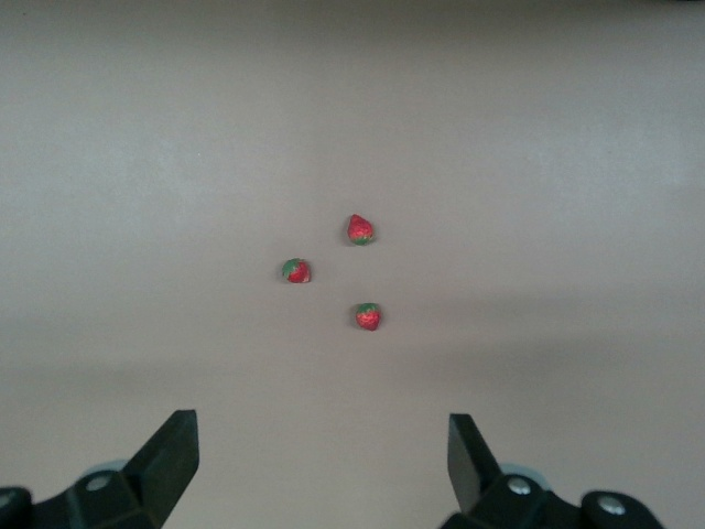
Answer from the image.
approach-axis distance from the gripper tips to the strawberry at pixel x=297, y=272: 377mm
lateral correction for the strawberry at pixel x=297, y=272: left
